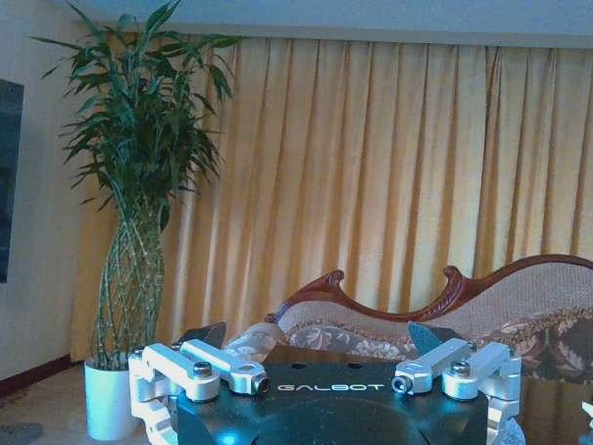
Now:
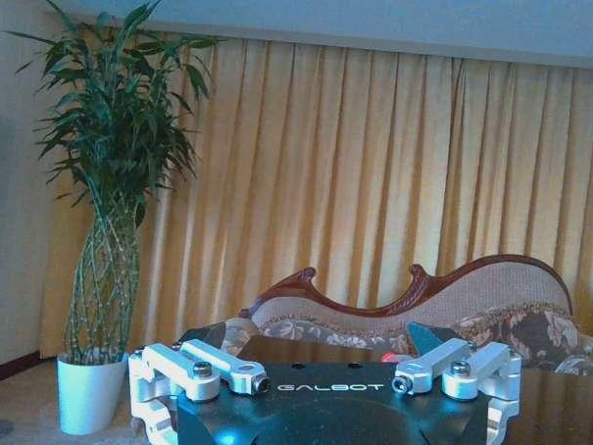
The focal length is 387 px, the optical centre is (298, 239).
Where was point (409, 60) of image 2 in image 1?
[439, 51]
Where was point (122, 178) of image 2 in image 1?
[145, 181]
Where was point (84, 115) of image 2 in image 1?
[108, 119]
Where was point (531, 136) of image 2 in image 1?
[576, 127]
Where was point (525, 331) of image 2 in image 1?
[577, 339]
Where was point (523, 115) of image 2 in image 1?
[567, 104]
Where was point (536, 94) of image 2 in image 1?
[581, 81]
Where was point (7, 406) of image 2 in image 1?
[38, 409]
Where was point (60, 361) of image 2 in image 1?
[87, 366]
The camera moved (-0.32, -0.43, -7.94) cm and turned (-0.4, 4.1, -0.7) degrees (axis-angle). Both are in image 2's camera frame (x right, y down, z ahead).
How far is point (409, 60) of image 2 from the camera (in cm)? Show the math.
Match in image 1: (439, 51)
Lens distortion: small
Corrected for the turn = (439, 51) rotated by (0.4, -4.1, 0.7) degrees = (411, 54)
Disparity in y = 54 − 60 = -6 px, too small to triangulate
Estimated depth ≈ 256.3 cm
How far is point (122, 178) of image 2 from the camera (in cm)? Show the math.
Match in image 1: (145, 181)
Lens distortion: small
Corrected for the turn = (145, 181) rotated by (0.4, -4.1, 0.7) degrees = (113, 174)
Disparity in x = 113 − 122 = -9 px, too small to triangulate
Estimated depth ≈ 190.9 cm
